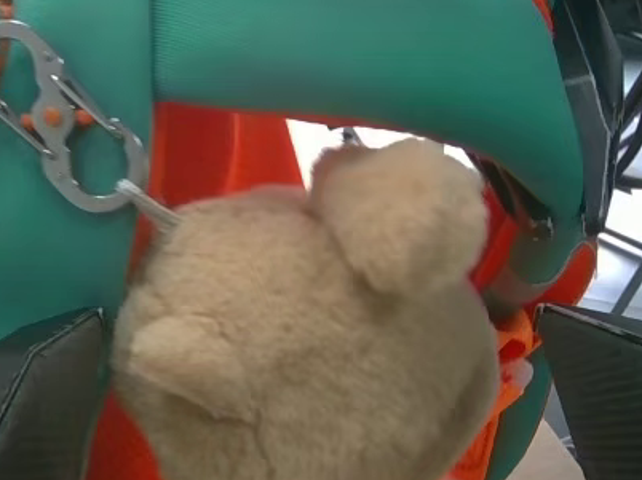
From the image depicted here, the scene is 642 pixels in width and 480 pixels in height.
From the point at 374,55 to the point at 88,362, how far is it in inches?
2.44

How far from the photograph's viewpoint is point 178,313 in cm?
8.8

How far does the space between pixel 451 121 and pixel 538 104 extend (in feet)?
0.06

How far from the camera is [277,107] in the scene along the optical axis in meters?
0.10

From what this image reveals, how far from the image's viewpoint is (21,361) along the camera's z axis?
0.07 m

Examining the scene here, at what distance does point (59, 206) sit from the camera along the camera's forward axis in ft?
0.29

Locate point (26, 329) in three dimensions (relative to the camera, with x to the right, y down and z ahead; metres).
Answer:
(-0.039, 0.012, 0.079)

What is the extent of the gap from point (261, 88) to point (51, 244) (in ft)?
0.13

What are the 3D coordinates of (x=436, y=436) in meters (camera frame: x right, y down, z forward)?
(0.018, 0.031, 0.101)

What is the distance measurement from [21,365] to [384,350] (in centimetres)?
5.0

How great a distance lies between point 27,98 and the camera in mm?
87

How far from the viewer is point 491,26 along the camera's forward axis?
0.11 meters

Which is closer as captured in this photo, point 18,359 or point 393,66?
point 18,359

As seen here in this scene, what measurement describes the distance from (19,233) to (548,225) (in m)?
0.10

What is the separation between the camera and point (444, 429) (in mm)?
105

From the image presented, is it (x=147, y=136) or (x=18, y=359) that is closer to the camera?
(x=18, y=359)

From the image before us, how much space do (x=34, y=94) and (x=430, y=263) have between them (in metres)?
0.06

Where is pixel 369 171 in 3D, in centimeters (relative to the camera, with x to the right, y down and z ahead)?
(0.7, -1.0, 9.2)

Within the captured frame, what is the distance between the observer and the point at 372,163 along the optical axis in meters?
0.09

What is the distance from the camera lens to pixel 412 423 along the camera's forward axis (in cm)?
9.7

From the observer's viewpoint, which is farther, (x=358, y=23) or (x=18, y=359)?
(x=358, y=23)
